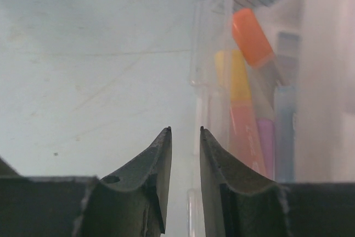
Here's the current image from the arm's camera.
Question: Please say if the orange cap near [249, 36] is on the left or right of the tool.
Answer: Right

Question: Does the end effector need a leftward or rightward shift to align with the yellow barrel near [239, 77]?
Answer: Right

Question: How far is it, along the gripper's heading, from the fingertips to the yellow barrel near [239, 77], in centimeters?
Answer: 6.1 cm

